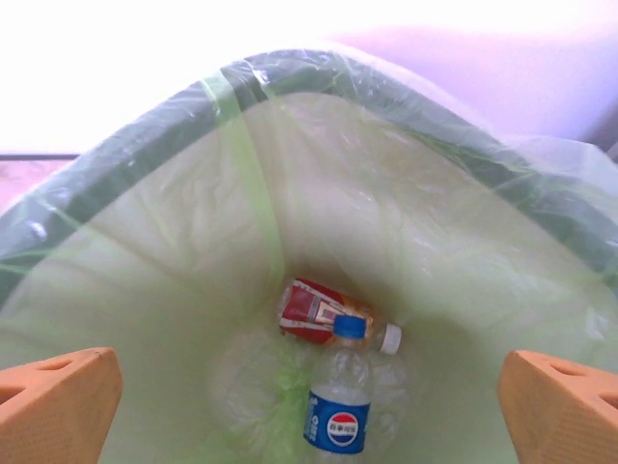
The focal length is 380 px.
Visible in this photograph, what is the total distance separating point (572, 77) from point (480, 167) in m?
0.348

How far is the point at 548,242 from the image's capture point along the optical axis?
0.564 ft

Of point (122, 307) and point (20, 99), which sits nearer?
point (122, 307)

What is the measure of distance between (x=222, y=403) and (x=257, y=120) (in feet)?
1.018

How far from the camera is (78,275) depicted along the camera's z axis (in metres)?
0.198

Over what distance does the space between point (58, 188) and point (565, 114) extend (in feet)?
1.764

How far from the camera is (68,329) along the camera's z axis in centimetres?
20.4

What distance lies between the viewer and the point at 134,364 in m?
0.267

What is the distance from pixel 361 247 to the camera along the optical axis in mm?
315

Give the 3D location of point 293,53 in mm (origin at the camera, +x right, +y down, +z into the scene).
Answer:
(-7, -94, 202)

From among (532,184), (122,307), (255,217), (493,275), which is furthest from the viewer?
(255,217)

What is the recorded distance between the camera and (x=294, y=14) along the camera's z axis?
37.4cm

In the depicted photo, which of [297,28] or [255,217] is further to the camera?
[297,28]

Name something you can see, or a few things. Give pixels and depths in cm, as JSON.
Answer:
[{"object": "bin", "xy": [145, 135], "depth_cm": 18.8}]

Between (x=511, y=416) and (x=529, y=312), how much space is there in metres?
0.136

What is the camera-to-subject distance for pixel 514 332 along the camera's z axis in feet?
0.734

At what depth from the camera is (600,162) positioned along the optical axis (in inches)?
6.05

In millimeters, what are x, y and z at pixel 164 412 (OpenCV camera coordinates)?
(-111, 142, 294)
